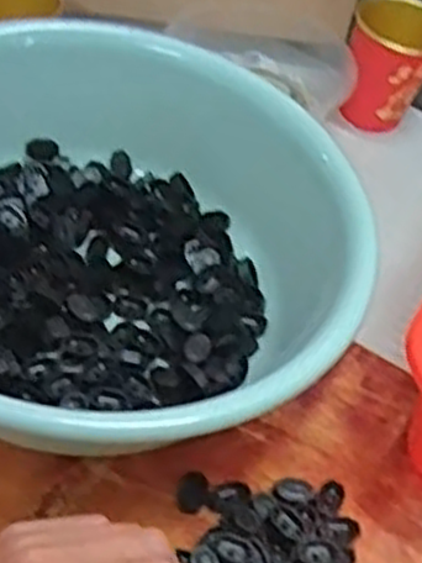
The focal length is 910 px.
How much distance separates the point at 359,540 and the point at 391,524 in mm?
24

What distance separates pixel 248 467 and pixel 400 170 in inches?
12.34

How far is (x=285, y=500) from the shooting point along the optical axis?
48.3cm

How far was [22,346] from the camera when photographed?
0.51 meters

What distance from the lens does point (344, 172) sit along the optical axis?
507 mm

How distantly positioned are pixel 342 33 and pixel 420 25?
77mm

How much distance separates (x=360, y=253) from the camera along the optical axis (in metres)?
0.48

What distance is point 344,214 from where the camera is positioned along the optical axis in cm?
49.4

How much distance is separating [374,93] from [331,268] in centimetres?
27.2

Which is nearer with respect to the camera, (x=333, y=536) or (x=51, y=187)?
(x=333, y=536)

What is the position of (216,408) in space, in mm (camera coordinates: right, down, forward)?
(2, 56, 407)

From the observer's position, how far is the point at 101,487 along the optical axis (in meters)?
0.48

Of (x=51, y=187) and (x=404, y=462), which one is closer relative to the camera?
(x=404, y=462)

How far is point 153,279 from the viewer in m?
0.57

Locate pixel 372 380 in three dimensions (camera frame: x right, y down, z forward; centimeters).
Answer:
(9.7, 6.1, 56.1)

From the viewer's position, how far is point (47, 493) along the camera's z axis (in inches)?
18.42

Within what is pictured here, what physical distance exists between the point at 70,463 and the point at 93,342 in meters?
0.08

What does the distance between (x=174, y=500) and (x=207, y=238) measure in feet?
0.58

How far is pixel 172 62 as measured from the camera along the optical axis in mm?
545

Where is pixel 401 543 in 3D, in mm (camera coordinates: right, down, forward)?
(101, 140, 488)
